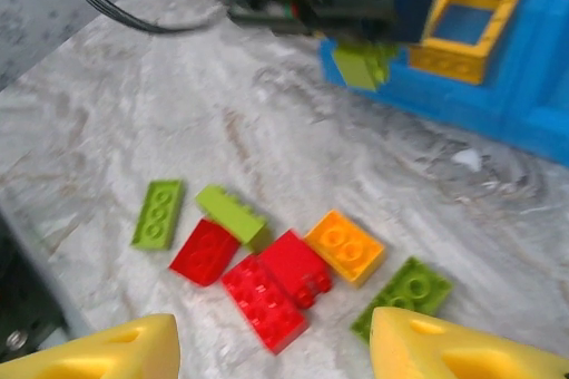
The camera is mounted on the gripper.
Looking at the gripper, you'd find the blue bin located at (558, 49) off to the right in this shot.
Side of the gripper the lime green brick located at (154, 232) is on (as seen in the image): left
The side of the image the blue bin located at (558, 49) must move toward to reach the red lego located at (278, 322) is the left.
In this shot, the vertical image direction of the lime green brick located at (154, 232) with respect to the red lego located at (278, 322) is up.
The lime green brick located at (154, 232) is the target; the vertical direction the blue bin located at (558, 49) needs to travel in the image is down.
